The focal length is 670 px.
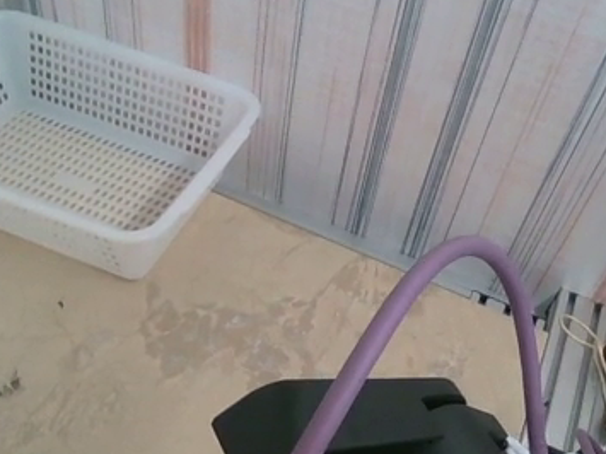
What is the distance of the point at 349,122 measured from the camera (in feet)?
2.420

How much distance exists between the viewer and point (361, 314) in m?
0.686

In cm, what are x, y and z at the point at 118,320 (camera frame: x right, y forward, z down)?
(-17.8, 64.5, 9.1)

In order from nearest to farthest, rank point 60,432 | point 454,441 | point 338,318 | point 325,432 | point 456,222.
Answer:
point 325,432, point 454,441, point 60,432, point 338,318, point 456,222

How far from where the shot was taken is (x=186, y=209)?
62.0 cm

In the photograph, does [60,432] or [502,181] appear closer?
[60,432]

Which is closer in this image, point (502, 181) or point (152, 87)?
point (502, 181)

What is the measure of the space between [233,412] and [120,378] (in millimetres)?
438

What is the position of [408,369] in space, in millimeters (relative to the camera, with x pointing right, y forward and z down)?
(104, 641, 140)

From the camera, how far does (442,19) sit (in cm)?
62.6

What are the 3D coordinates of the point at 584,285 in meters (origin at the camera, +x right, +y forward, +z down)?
(0.315, 0.727, 0.066)

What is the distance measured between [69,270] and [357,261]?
0.302 meters

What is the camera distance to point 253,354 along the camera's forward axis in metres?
0.635

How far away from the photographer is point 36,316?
637mm

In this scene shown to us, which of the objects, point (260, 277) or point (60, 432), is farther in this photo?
point (260, 277)

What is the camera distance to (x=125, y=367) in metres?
0.608

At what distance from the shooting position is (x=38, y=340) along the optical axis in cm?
61.9

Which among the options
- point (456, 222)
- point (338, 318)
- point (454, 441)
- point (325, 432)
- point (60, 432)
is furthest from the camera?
point (456, 222)

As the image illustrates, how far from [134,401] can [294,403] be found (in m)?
0.432

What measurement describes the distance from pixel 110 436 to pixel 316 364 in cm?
19.8

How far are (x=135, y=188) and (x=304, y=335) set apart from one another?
0.269 meters

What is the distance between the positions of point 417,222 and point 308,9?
0.865 ft

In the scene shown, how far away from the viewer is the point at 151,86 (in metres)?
0.789
